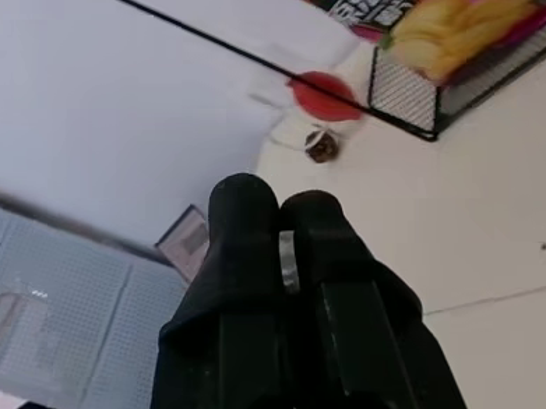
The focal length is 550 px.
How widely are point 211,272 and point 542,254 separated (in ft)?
1.00

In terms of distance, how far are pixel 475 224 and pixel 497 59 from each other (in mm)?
133

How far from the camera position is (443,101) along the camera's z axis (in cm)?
48.1

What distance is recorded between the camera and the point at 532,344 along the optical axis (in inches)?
12.43

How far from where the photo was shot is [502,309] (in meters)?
0.34

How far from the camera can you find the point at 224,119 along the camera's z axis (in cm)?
98.8

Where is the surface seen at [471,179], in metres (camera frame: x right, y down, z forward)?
(0.144, -0.019, 0.418)

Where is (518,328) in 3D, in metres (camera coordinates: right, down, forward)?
(0.138, 0.070, 0.329)

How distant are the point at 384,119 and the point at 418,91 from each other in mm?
95

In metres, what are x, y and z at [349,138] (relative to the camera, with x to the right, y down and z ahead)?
(0.088, -0.077, 0.650)

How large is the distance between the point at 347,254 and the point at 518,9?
35.7 centimetres

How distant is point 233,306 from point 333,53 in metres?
0.76

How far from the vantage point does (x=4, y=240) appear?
1468 mm

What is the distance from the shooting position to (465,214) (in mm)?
408

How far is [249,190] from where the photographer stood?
0.09 m

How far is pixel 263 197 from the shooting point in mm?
93

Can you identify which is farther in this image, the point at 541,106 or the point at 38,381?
the point at 38,381

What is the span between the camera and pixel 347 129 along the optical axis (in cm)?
65.9

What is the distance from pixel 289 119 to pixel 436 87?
43.3 centimetres
